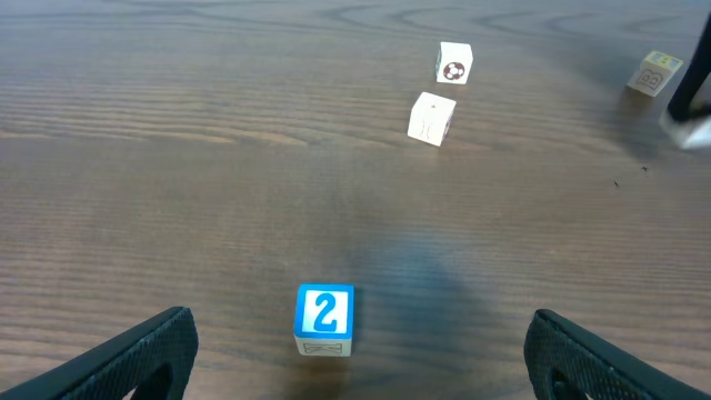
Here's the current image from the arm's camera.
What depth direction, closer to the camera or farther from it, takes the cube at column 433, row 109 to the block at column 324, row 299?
Closer.
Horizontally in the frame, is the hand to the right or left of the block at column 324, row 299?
Right.
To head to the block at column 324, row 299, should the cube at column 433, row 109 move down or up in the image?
Down.
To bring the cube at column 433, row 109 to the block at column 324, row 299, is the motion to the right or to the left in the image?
Left.
